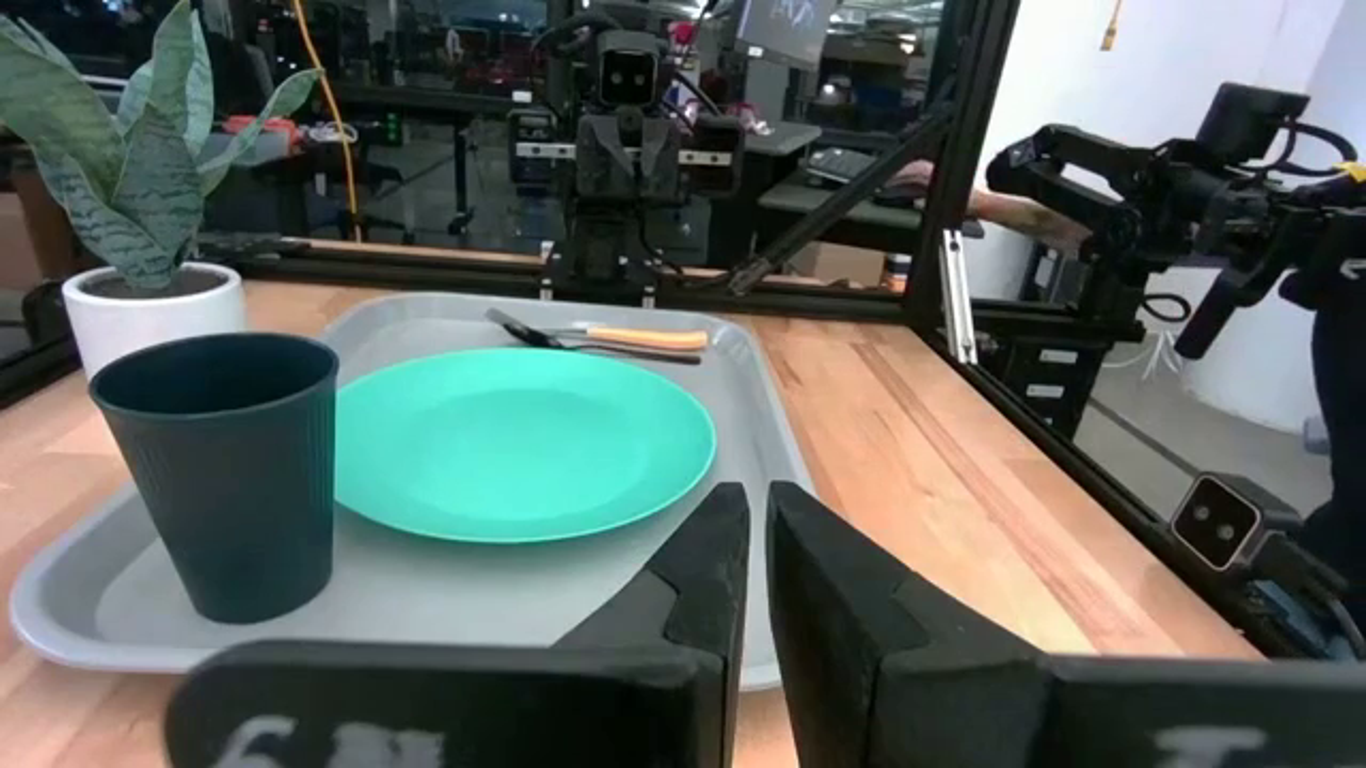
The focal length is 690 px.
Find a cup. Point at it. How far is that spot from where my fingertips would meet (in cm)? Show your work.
Where the fingertips would meet: at (753, 512), depth: about 11.0 cm
Cup: at (220, 423), depth: about 24.3 cm
Forward = object depth - fingertip depth = 24.3 - 11.0 = 13.3 cm
Right of the fingertips: about -17.6 cm
Down from the fingertips: about -0.8 cm
Distance = sqrt(forward^2 + right^2 + down^2) = sqrt(13.3^2 + (-17.6)^2 + (-0.8)^2) = 22.1 cm
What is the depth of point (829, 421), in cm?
55.2
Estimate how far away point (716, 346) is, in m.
0.653
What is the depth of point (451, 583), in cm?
33.2
